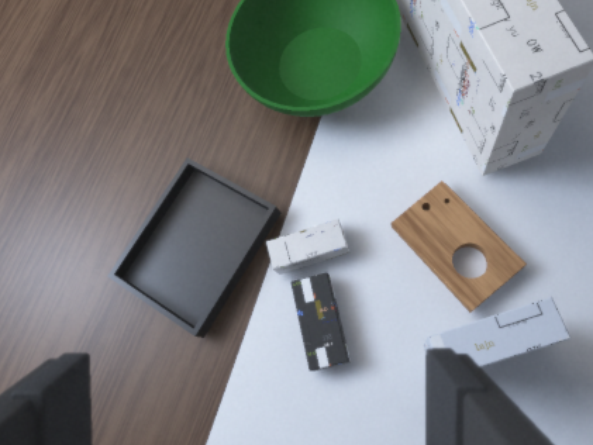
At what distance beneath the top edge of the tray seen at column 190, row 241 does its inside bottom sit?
Approx. 16mm.

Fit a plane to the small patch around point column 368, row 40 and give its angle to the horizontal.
Approx. 39°.

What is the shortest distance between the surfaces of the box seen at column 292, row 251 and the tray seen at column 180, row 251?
Approx. 10mm.

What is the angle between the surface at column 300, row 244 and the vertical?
Approx. 90°.

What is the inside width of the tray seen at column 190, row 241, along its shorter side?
Approx. 91mm.

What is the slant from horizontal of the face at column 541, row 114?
Approx. 90°.

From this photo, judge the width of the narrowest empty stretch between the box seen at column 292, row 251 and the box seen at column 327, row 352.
Approx. 13mm.

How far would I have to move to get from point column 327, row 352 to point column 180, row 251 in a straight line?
Approx. 161mm.

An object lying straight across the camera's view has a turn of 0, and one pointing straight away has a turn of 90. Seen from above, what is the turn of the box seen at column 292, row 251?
Approx. 15°.

